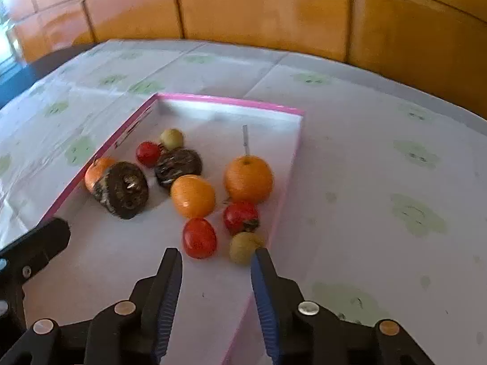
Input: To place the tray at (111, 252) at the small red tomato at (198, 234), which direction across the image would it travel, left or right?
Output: Right
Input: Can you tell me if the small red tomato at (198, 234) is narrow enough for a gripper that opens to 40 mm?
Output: Yes
